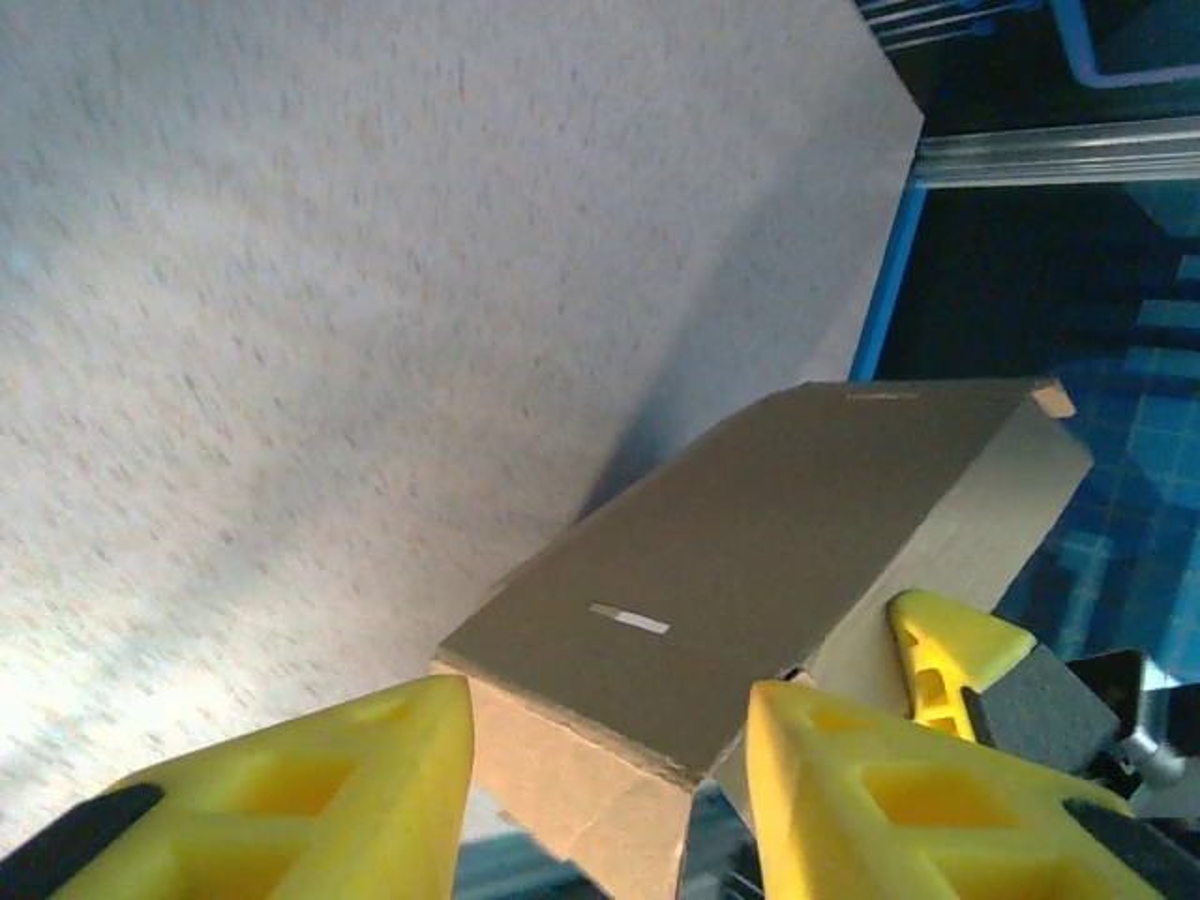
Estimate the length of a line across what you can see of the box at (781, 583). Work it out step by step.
Actual size: about 27.2 cm
Endpoints: (503, 805), (1033, 383)
Size in the image = sqrt((1033 - 503)^2 + (805 - 383)^2) = 677 px
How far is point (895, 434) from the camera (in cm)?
30.9
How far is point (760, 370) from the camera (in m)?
0.620
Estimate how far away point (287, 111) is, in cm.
32.0
